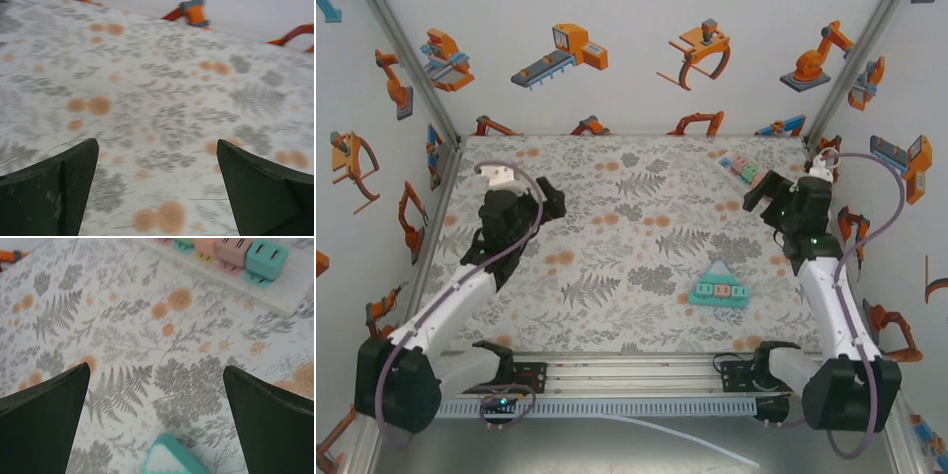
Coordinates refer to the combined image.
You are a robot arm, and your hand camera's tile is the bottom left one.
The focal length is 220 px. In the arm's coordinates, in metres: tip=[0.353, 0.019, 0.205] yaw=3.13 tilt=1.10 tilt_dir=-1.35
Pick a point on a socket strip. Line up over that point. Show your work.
Socket strip: at (300, 271)
Going straight down, the gripper lands at: (211, 375)
Gap right in the image ≈ 0.123 m
Gap up in the image ≈ 0.128 m
Image right, in the arm's axes = (cos(yaw), sin(yaw)) = (cos(3.13), sin(3.13)) = (-1.000, 0.012)
Image up, in the arm's axes = (-sin(yaw), cos(yaw)) = (-0.012, -1.000)
Move = gap right · image right + gap up · image up = 0.123 · (-1.000, 0.012) + 0.128 · (-0.012, -1.000) = (-0.125, -0.127) m
Goal = tip + move = (0.353, 0.019) + (-0.125, -0.127) = (0.228, -0.108) m
Length of the move = √((-0.125)² + (-0.127)²) = 0.178 m
Lined up before moving (within 0.02 m)? 0.178 ≥ 0.02, so no
